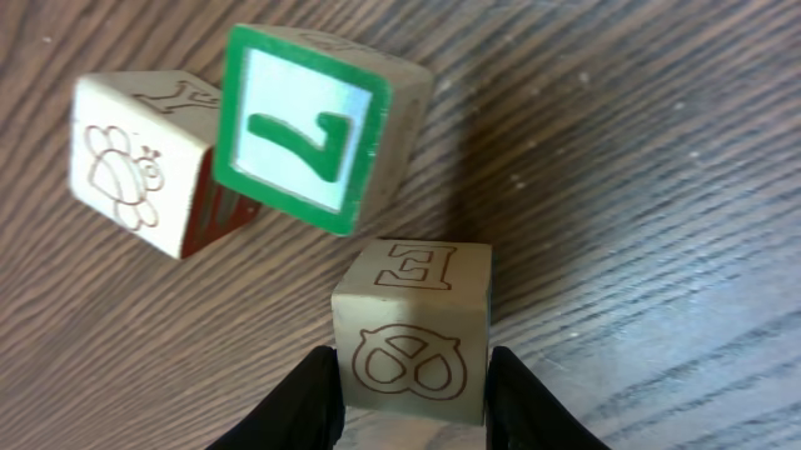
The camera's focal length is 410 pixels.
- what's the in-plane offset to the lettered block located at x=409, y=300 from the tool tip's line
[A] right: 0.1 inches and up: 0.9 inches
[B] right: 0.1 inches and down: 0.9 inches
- A
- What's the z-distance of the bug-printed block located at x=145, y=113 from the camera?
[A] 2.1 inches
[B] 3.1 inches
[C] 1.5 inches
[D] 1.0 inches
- B
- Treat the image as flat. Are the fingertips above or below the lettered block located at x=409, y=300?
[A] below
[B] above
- A
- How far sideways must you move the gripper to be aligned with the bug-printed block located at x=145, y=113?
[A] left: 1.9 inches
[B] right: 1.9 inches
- A
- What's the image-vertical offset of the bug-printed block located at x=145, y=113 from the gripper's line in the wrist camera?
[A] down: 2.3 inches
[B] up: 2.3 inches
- B
